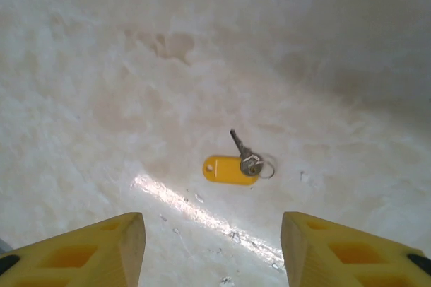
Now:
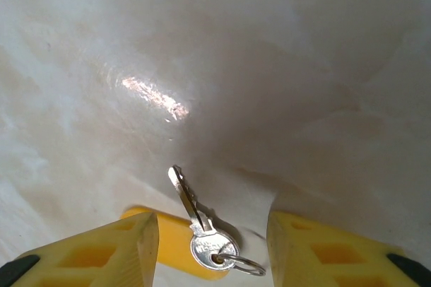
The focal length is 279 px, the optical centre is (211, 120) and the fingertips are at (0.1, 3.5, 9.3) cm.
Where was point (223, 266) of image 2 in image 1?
[255, 173]
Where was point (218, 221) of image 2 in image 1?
[253, 152]
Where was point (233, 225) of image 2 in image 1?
[259, 153]
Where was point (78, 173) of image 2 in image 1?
[183, 145]
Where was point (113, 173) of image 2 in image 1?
[201, 141]
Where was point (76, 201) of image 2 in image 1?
[178, 161]
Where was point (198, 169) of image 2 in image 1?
[243, 128]
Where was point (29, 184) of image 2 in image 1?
[151, 159]
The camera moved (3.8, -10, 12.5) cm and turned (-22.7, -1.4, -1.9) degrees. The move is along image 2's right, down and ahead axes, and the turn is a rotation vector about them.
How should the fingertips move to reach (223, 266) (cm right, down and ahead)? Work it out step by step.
Same point in image 1: (255, 173)
Lens distortion: small
With the camera's turn undone = (255, 173) rotated by (22.7, 1.4, 1.9) degrees = (262, 63)
Disparity in y = 63 − 266 = -203 px
Pixels from centre = 63 − 120 = -57 px
Depth = (focal length × move down − pixels from centre × move ahead) ÷ disparity = (279 × (-10) − (-57) × 12.5) ÷ (-203) = (-2790 − (-712.5)) ÷ (-203) = -2077.5 ÷ (-203) = 10.2 cm
Right of the camera = (x − centre x) × depth ÷ focal length = (223 − 211) × 10.2 ÷ 279 = 0.4 cm
Down from the camera = (y − centre y) × depth ÷ focal length = (266 − 120) × 10.2 ÷ 279 = 5.3 cm
From the fingertips = (right, down, depth) − fingertips = (0.4, 5.3, 10.2) − (0.1, 3.5, 9.3) = (0.3, 1.8, 0.9) cm
Between the fingers? no
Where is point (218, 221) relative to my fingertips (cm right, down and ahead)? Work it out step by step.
Same point in image 1: (253, 152)
Lens distortion: small
With the camera's turn undone = (253, 152) rotated by (22.7, 1.4, 1.9) degrees = (262, 41)
Disparity in y = 41 − 221 = -180 px
Pixels from centre = 41 − 120 = -79 px
Depth = (focal length × move down − pixels from centre × move ahead) ÷ disparity = (279 × (-10) − (-79) × 12.5) ÷ (-180) = (-2790 − (-987.5)) ÷ (-180) = -1802.5 ÷ (-180) = 10.0 cm
Right of the camera = (x − centre x) × depth ÷ focal length = (218 − 211) × 10.0 ÷ 279 = 0.3 cm
Down from the camera = (y − centre y) × depth ÷ focal length = (221 − 120) × 10.0 ÷ 279 = 3.6 cm
From the fingertips = (right, down, depth) − fingertips = (0.3, 3.6, 10.0) − (0.1, 3.5, 9.3) = (0.2, 0.1, 0.7) cm
Between the fingers? maybe
